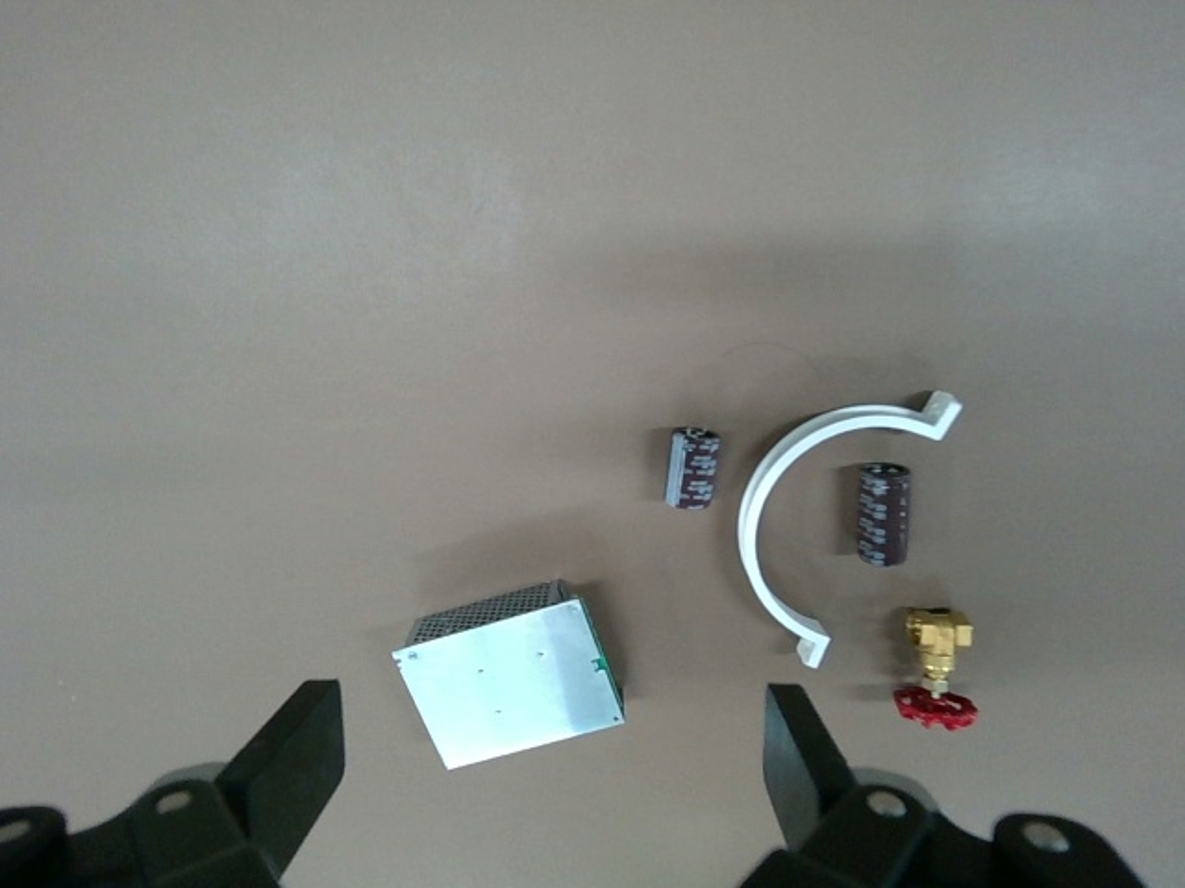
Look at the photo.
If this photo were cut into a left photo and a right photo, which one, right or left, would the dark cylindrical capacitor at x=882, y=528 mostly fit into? right
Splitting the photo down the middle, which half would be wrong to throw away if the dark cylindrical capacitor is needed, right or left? right
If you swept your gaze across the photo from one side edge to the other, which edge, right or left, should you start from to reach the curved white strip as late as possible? left
